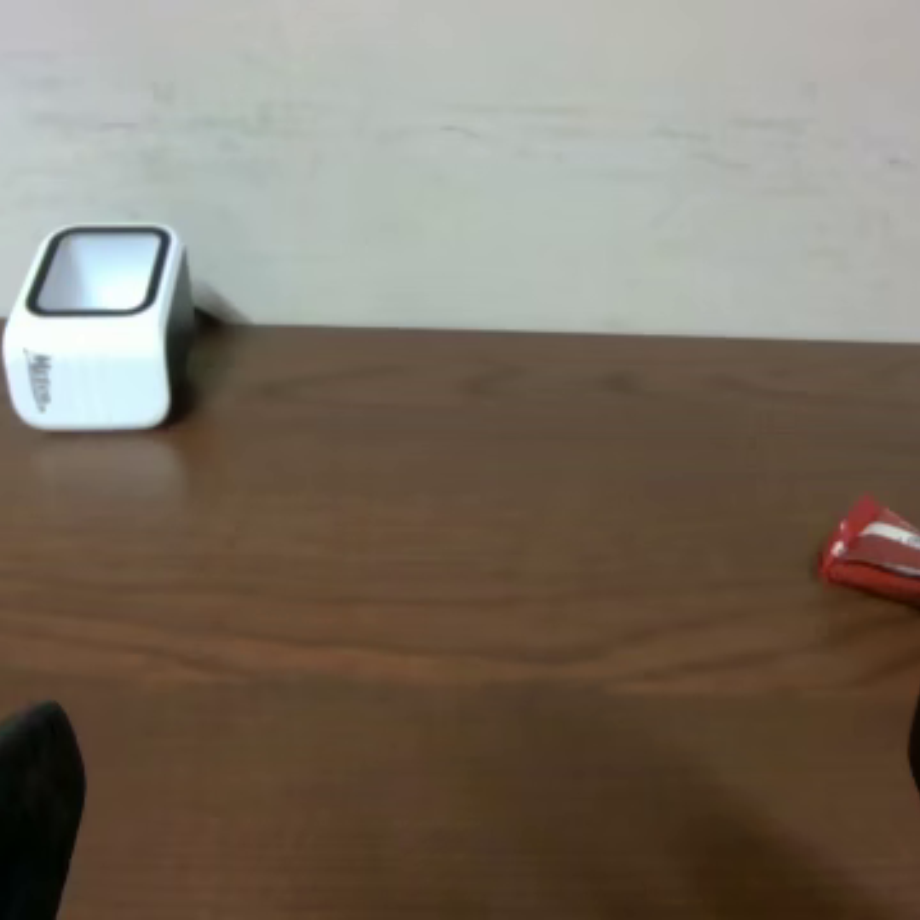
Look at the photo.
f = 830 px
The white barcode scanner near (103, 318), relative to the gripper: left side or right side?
Left
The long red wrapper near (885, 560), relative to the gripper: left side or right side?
Right
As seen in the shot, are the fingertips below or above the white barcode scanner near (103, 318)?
Below
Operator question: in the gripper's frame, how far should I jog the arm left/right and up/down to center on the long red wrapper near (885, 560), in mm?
Right 178 millimeters, then down 119 millimeters
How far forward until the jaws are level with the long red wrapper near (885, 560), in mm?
238 millimeters
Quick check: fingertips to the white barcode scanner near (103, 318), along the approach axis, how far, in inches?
14.6 inches
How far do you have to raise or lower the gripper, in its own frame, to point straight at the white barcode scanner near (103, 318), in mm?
Down 48 millimeters
